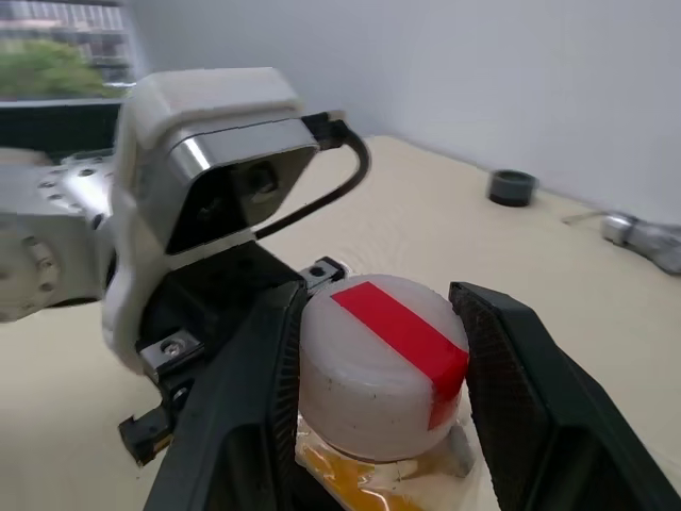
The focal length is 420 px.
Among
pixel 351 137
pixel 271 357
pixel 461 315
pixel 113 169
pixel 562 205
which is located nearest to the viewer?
pixel 271 357

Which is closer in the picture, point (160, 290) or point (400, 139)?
point (160, 290)

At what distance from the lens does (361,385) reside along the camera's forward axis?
0.08 m

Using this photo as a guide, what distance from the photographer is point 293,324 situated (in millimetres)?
81

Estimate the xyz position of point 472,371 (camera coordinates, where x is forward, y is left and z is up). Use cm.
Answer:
(8.7, -2.8, -2.4)

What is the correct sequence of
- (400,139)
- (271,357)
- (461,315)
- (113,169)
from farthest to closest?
(400,139)
(113,169)
(461,315)
(271,357)

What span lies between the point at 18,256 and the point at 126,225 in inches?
2.89

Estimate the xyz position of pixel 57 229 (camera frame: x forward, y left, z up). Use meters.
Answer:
(0.165, 0.112, 0.011)

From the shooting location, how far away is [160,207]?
0.368ft

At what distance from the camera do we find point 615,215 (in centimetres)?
50.8

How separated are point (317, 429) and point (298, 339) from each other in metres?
0.02

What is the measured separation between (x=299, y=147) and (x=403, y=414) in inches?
2.80

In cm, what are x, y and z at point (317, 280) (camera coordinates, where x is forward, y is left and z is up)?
(16.9, 0.8, -1.0)

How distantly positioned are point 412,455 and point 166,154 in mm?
88

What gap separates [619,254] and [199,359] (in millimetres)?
521

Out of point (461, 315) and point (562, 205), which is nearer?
point (461, 315)

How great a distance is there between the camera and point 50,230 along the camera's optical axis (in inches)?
6.48

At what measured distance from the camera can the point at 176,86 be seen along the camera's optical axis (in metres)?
0.10

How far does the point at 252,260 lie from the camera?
6.18 inches

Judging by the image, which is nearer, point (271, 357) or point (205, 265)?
point (271, 357)

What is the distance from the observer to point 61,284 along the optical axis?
7.00 inches

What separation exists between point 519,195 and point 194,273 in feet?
1.79

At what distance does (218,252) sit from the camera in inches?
6.20
